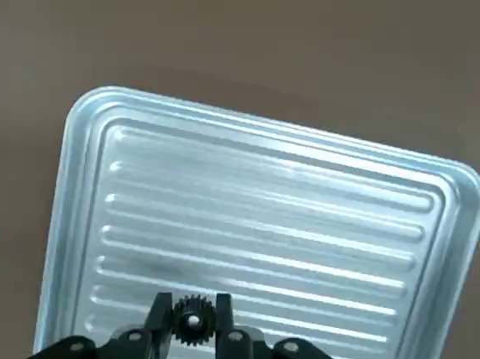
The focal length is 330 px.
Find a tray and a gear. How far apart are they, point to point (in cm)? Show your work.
Tray: pixel (339, 238), depth ≈ 21.1 cm
Gear: pixel (195, 314), depth ≈ 14.8 cm
Gap in the image plane ≈ 9.4 cm
Depth gap = 21.1 - 14.8 = 6.3 cm
Distance = √(gap in the image plane² + depth gap²) = √(9.4² + 6.3²) = 11.3 cm
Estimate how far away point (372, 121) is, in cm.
20.4
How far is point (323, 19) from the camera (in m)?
0.20
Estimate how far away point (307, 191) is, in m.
0.21
